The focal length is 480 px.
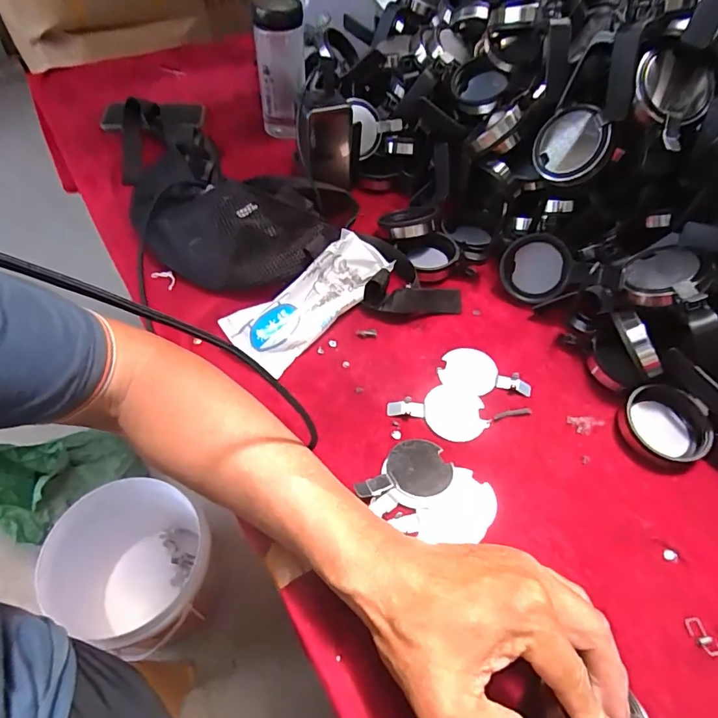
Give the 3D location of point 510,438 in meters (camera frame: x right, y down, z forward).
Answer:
(0.134, 0.071, 0.425)

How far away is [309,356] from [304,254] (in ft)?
0.360

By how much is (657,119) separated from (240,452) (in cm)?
45.2

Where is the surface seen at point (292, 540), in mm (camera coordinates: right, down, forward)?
(-41, 114, 300)

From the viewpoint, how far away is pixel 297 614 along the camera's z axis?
0.333 metres

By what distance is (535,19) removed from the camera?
48.3 cm

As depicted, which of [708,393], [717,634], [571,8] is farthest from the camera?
[571,8]

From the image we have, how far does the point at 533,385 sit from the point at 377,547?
24.9cm

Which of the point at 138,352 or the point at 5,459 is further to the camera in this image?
the point at 5,459

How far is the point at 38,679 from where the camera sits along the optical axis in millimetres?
375

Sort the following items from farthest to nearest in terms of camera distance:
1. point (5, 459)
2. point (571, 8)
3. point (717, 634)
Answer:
point (5, 459) → point (571, 8) → point (717, 634)

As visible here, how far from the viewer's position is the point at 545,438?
426 millimetres

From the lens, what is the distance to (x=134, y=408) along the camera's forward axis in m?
0.349

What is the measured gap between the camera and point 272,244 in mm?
511

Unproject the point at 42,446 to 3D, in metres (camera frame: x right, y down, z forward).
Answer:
(-0.706, 0.195, 1.067)

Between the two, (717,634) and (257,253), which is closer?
(717,634)

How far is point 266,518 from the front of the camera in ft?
1.021

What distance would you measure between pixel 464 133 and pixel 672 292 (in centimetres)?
30.3

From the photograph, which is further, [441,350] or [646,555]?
[441,350]

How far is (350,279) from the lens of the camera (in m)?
0.509

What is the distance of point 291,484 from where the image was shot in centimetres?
31.0

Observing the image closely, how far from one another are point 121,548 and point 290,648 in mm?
398

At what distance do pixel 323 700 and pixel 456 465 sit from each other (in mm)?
751
